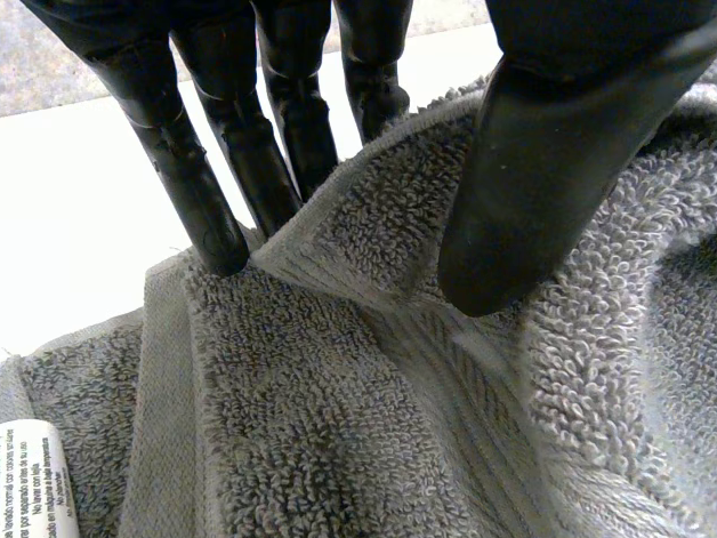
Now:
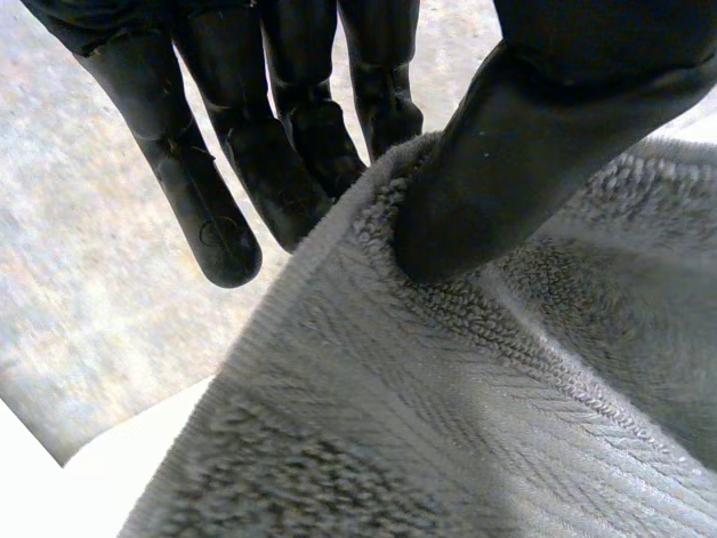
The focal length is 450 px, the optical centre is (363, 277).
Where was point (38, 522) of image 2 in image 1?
out of view
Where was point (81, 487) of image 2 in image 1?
out of view
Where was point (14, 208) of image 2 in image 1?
out of view
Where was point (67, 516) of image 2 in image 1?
out of view
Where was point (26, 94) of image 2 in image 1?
out of view
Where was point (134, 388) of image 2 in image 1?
out of view
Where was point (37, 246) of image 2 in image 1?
out of view
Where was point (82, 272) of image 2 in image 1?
out of view
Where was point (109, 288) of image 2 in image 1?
out of view
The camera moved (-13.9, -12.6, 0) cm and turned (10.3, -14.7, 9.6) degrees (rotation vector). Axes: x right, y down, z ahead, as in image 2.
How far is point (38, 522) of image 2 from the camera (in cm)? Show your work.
Match in image 1: out of view, so can't triangulate
Depth ~ 47.0 cm
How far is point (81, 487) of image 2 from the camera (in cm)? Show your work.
Match in image 1: out of view, so can't triangulate
Depth ~ 49.4 cm
